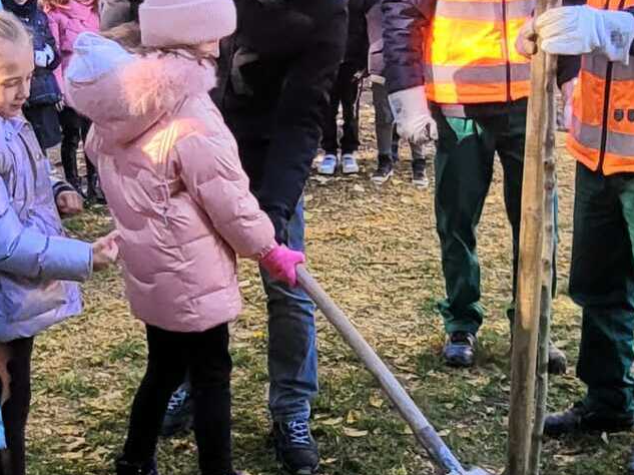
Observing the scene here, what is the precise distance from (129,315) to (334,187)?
109 inches

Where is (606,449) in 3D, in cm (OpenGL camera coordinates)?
(103, -76, -368)

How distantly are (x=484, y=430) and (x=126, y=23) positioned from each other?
76.7 inches

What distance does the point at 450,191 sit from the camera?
4.31m

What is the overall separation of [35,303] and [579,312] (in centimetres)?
299

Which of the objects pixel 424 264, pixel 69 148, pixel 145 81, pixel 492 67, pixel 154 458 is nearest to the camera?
pixel 145 81

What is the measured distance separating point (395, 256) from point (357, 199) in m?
1.32

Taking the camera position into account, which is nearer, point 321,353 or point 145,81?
point 145,81

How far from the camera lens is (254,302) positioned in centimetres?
536

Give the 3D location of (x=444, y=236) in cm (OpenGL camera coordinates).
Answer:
(54, 0, -439)

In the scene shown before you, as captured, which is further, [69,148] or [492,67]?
[69,148]

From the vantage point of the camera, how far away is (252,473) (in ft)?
11.7

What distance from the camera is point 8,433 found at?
2971 millimetres

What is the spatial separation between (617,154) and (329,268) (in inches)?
103

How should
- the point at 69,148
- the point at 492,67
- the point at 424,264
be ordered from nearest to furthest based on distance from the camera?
1. the point at 492,67
2. the point at 424,264
3. the point at 69,148

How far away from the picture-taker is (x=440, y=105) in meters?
4.22

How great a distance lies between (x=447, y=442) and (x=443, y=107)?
1359 mm

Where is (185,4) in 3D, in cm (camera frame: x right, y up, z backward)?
(-36, 63, -278)

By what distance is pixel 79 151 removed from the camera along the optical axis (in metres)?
9.21

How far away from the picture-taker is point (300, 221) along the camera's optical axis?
12.1 ft

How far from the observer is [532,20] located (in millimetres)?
2777

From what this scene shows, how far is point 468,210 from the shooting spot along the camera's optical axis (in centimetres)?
430

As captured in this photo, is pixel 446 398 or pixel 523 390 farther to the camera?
pixel 446 398
